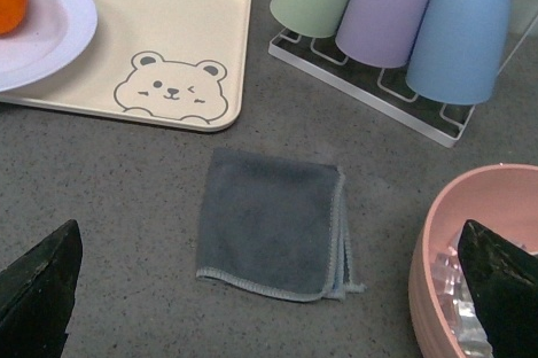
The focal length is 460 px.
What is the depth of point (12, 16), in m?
0.48
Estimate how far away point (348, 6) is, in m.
0.46
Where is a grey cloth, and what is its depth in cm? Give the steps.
Pixel: (273, 233)
Endpoints: (200, 214), (348, 239)
Size in the image = sqrt((348 - 200)^2 + (239 - 214)^2) = 150 px
Actual size ≈ 12.5 cm
Distance from the camera = focal length * actual size / size in the image = 460 * 12.5 / 150 = 38.3 cm
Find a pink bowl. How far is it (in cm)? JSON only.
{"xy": [536, 207], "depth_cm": 34.5}
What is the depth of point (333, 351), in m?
0.32
